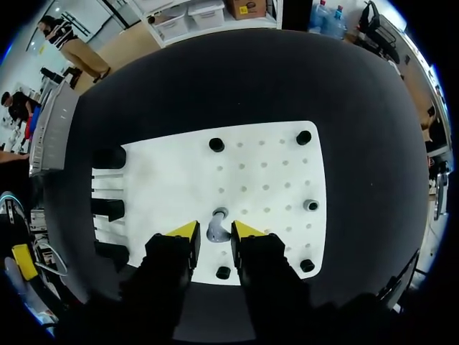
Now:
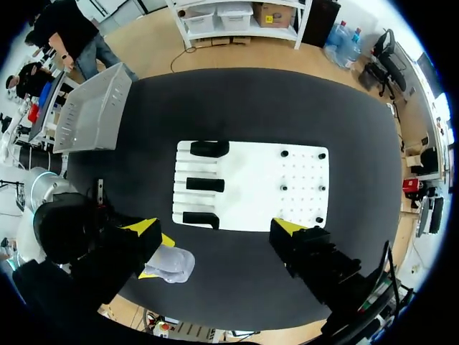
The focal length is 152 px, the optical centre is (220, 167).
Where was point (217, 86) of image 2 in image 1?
[138, 74]
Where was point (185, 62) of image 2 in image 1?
hidden
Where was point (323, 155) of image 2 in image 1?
[307, 135]
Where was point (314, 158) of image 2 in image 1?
[287, 144]
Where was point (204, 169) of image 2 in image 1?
[111, 186]
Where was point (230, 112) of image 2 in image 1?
[144, 100]
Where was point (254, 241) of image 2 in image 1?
[190, 292]
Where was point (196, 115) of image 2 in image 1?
[112, 116]
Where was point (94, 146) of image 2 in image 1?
[39, 168]
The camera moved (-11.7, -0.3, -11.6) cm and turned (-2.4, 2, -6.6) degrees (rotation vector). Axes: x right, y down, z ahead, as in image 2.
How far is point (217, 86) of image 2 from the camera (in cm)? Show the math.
Match in image 1: (138, 74)
Lens distortion: too large to triangulate
Depth by eye ~ 29.4 cm
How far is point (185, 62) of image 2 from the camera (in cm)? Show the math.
Match in image 1: hidden, so can't triangulate
Depth by eye ~ 119.8 cm
